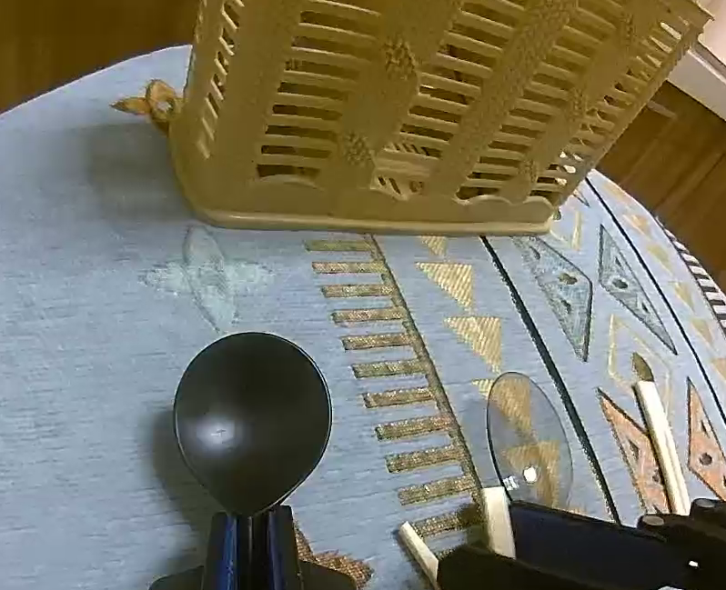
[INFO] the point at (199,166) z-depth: 18.5 centimetres
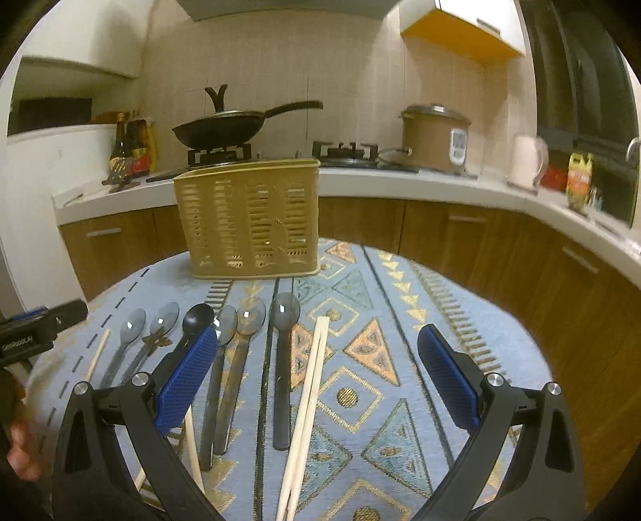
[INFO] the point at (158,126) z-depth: 82.4 centimetres
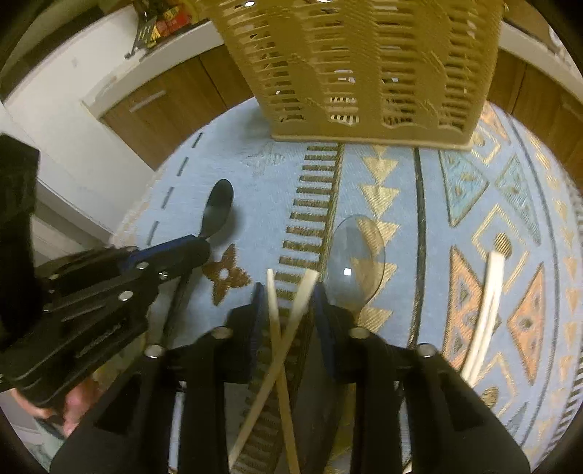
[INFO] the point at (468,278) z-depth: 10.2 centimetres
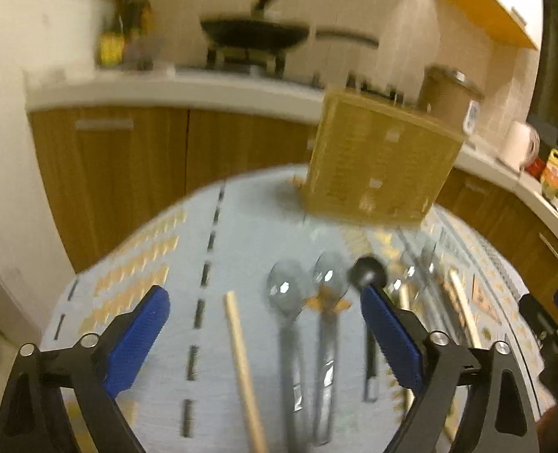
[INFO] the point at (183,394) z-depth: 12.7 centimetres
